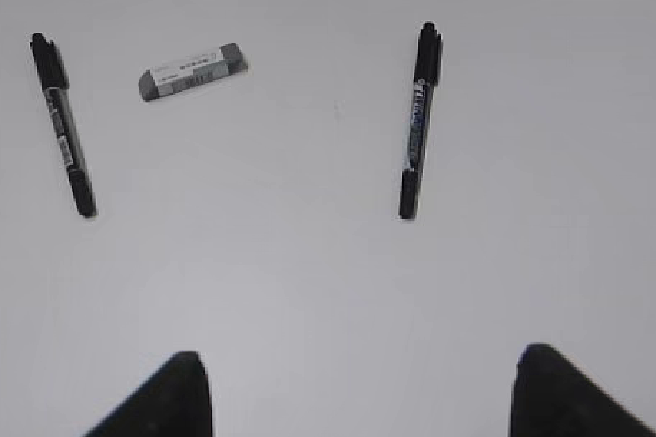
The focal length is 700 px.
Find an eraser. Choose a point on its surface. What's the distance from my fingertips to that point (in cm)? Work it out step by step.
Where the fingertips would meet: pixel (363, 405), depth: about 12.1 cm
Eraser: pixel (182, 75), depth: about 42.1 cm
Ahead = object depth - fingertip depth = 42.1 - 12.1 = 30.0 cm
Right of the fingertips: about -11.1 cm
Down from the fingertips: about -13.4 cm
Straight-line distance = sqrt(ahead^2 + right^2 + down^2) = sqrt(30.0^2 + (-11.1)^2 + (-13.4)^2) = 34.7 cm
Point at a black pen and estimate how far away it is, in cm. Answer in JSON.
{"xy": [55, 82], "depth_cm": 42.2}
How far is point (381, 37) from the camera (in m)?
0.447
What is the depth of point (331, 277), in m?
0.369
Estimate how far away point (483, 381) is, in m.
0.342
